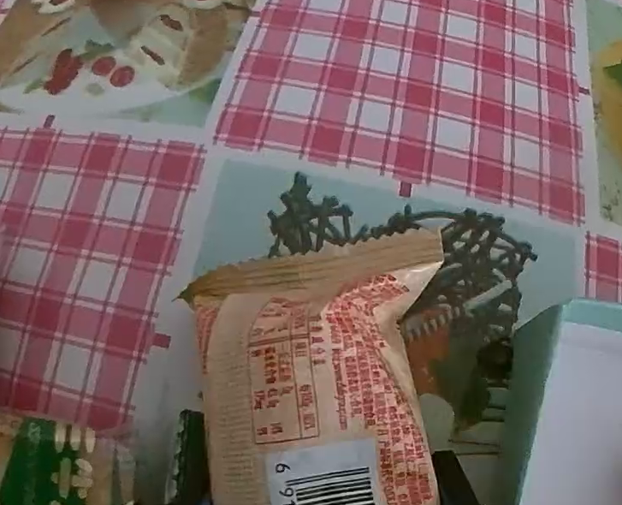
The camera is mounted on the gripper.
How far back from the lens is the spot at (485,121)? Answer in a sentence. The camera is separated from the spot at (485,121) by 16.8 centimetres.
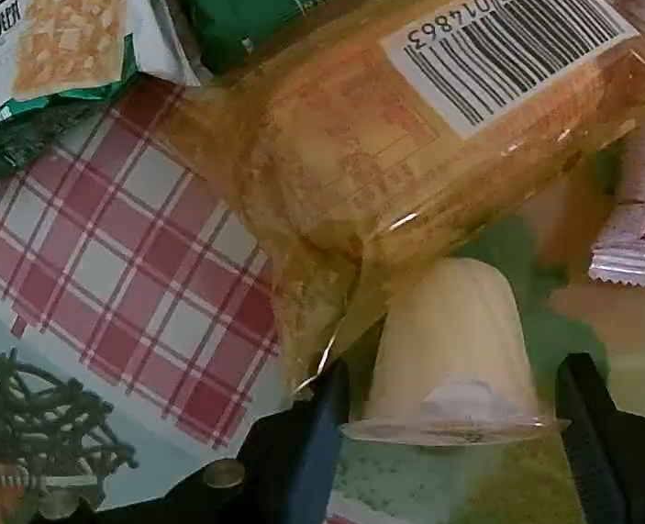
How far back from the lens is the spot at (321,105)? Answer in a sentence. The camera is separated from the spot at (321,105) by 9.6 centimetres.
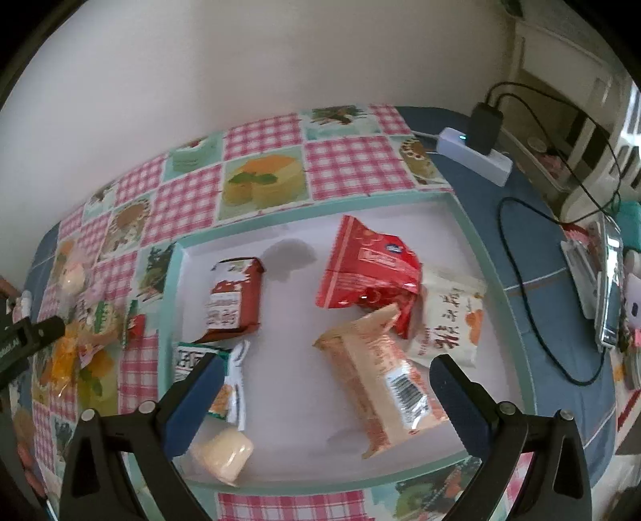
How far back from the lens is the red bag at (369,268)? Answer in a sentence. The camera is separated from the red bag at (369,268) by 16.6 centimetres.
